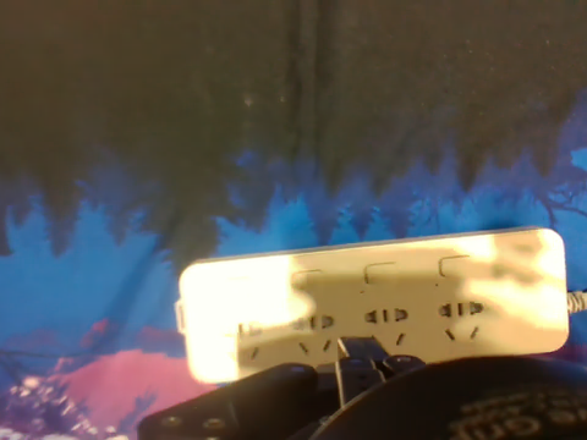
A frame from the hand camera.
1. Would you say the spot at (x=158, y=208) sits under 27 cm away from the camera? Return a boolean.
False
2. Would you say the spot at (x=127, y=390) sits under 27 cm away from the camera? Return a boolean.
False
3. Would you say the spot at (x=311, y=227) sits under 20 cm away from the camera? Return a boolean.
False
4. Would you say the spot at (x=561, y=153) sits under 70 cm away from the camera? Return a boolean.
True
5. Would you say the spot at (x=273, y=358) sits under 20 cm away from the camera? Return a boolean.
False
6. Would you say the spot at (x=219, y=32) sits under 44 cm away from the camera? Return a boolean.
True
